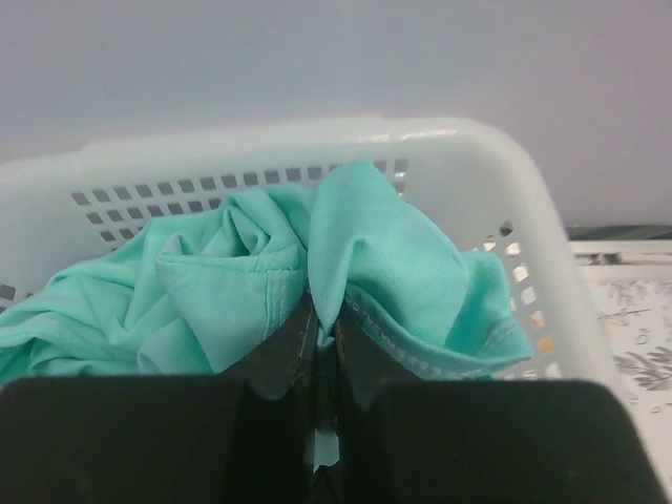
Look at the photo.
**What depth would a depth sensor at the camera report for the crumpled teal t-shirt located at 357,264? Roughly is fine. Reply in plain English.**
The depth is 126 mm.

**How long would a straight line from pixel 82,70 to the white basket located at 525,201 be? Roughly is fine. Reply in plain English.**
It comes to 196 mm.

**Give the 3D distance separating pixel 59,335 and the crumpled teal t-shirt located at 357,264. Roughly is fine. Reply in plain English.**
approx 135 mm

